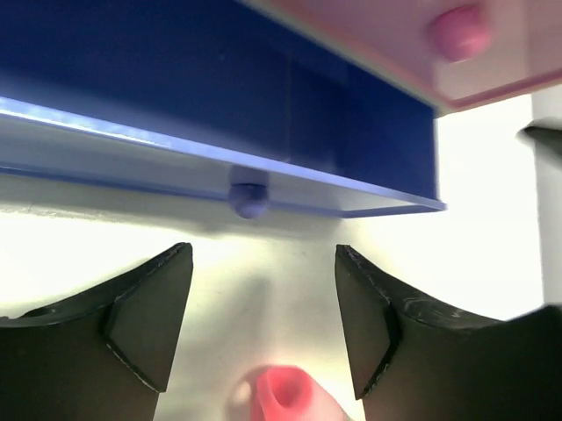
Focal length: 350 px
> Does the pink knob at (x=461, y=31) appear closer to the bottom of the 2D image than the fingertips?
No.
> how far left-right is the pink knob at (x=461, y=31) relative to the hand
0.073 m right.
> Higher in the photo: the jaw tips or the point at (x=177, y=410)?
The jaw tips.
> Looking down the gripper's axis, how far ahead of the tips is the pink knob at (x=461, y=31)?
0.048 m.
